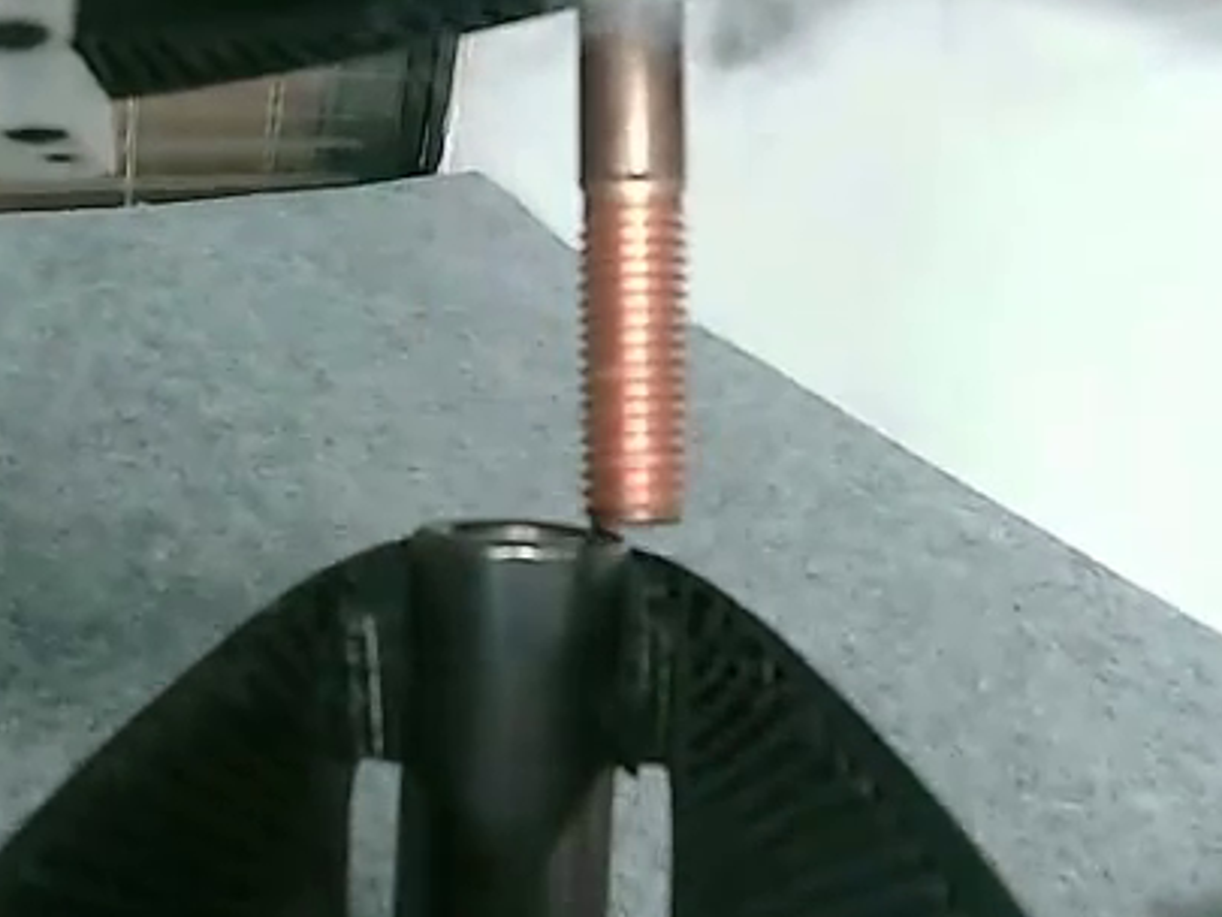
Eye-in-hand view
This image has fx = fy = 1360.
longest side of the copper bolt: 4.8cm
